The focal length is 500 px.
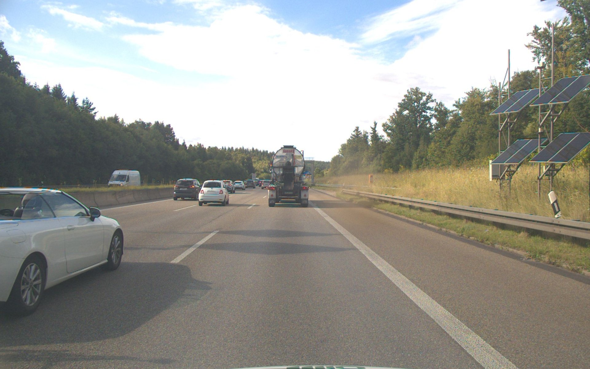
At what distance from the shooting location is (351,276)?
809 cm

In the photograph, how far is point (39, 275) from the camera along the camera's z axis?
19.0 feet

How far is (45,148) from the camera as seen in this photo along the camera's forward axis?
6296 cm

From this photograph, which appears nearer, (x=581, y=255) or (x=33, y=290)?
(x=33, y=290)

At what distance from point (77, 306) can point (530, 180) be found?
53.9 ft

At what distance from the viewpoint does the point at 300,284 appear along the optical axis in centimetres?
741

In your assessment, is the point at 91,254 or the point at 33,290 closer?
the point at 33,290

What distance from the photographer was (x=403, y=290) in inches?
278

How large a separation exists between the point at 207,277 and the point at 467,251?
6137 mm

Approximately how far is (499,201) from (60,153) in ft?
211

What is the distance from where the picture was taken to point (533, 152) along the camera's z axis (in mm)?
16741

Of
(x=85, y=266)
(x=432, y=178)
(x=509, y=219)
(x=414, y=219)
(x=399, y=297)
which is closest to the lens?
(x=399, y=297)

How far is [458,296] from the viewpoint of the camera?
21.8 feet

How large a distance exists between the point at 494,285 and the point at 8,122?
5906cm

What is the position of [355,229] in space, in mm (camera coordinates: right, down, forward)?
(1780, 1471, 15915)

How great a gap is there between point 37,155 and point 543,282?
65.4m

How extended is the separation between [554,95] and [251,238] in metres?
9.57

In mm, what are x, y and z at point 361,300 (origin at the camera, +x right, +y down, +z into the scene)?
(801, 1473, 6446)

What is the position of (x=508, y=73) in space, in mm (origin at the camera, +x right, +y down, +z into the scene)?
(7638, -3783, 18192)

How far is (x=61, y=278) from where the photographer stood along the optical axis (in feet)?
20.8

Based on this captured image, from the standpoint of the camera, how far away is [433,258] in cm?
994

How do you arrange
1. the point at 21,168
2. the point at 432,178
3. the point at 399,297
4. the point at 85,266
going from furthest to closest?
1. the point at 21,168
2. the point at 432,178
3. the point at 85,266
4. the point at 399,297

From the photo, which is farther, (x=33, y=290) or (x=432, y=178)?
(x=432, y=178)
